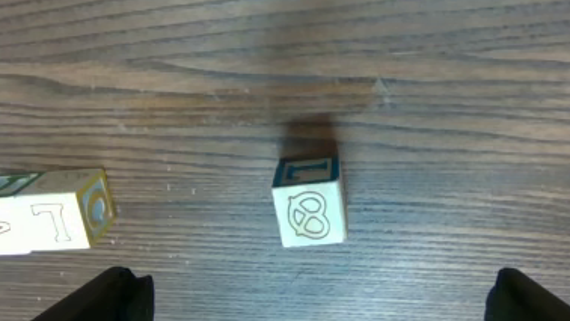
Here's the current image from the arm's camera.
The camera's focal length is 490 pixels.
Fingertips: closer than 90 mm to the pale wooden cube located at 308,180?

no

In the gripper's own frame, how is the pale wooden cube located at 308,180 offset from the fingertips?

right: 3 mm / down: 43 mm / forward: 109 mm

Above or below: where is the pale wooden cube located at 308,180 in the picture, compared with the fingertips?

above

